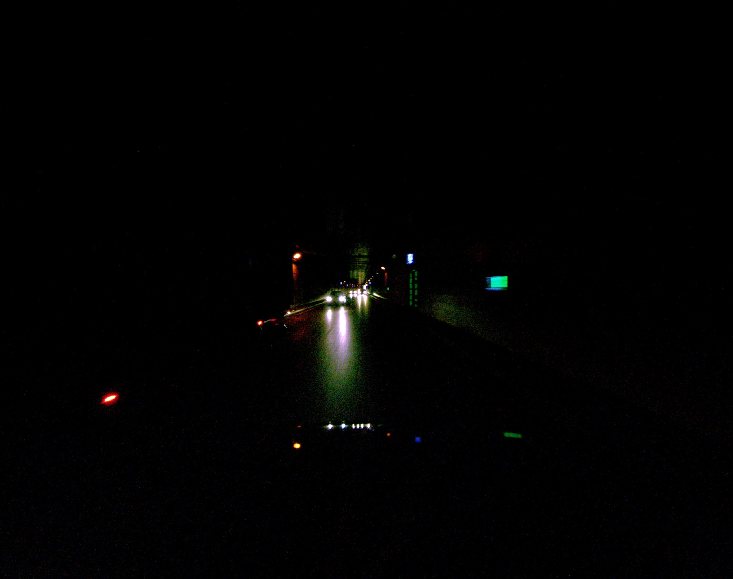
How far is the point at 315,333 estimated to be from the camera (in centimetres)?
993

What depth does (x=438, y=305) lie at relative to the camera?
1004cm

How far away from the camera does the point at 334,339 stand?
8.61 m

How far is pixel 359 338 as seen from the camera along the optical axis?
8764mm

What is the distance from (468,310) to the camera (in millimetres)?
7083

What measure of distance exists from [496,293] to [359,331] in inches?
222

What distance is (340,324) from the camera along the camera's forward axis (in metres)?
12.2

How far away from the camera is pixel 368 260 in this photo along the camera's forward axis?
2664 centimetres

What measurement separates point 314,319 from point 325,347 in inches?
284

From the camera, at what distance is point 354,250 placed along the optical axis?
19.8m

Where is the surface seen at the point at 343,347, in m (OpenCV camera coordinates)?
(-0.72, 1.60, 7.51)

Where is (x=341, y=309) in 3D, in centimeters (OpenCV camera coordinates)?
(-218, 142, 2105)

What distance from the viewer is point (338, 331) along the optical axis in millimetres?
10302

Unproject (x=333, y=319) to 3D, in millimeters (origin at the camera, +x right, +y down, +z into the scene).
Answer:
(-1950, 1520, 14639)
